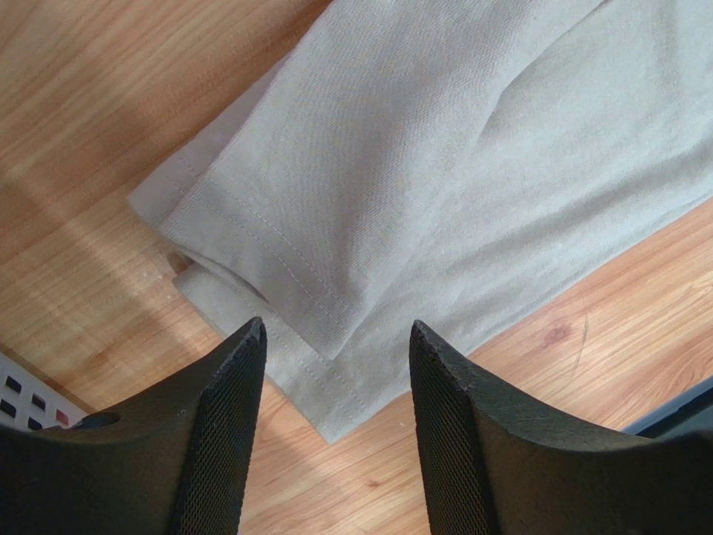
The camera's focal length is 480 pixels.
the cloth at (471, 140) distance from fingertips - 8.4 cm
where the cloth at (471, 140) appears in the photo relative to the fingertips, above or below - above
